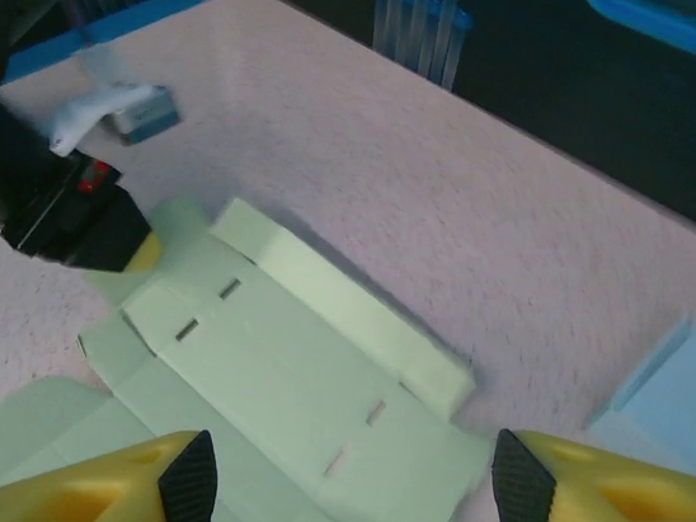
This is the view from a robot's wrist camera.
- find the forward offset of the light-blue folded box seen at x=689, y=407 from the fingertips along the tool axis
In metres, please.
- Approximately 0.181 m.
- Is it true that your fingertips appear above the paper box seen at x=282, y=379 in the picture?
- No.
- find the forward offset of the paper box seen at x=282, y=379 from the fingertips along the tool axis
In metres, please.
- Approximately 0.230 m.
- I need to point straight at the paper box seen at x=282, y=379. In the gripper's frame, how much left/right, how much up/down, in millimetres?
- 51 mm to the left, then 166 mm down.
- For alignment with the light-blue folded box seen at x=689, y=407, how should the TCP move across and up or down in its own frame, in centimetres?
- 22.1 cm to the right, then 15.0 cm down.
